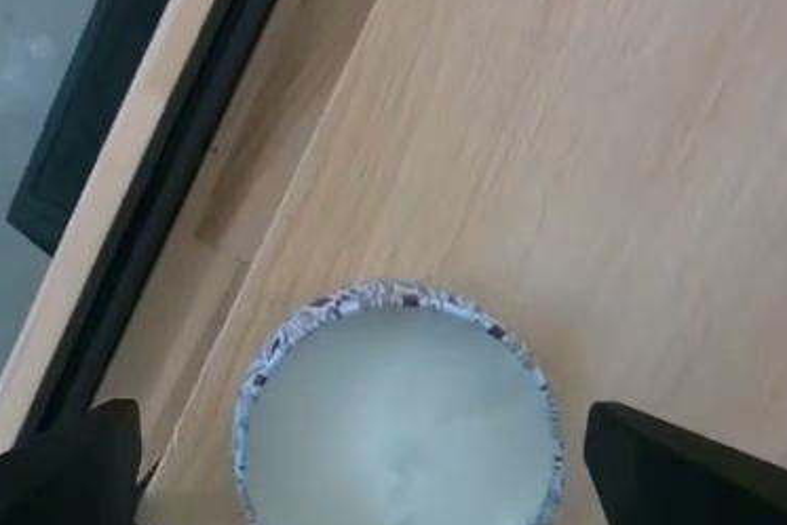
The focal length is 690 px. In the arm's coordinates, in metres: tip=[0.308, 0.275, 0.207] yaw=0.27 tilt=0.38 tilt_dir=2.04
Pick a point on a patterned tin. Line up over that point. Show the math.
Patterned tin: at (395, 448)
Where the gripper would land: (367, 409)
Error right in the image ~ 0.005 m
Error up in the image ~ -0.007 m
Image right, in the arm's axes = (cos(yaw), sin(yaw)) = (cos(0.27), sin(0.27)) = (0.964, 0.267)
Image up, in the arm's axes = (-sin(yaw), cos(yaw)) = (-0.267, 0.964)
Move = error right * image right + error up * image up = 0.005 * (0.964, 0.267) + (-0.007) * (-0.267, 0.964) = (0.007, -0.005) m
New position = tip + move = (0.308, 0.275) + (0.007, -0.005) = (0.315, 0.270) m
Distance to move = sqrt(0.007**2 + (-0.005)**2) = 0.009 m
Lined up to begin with (within 0.02 m)? 0.009 < 0.02, so yes
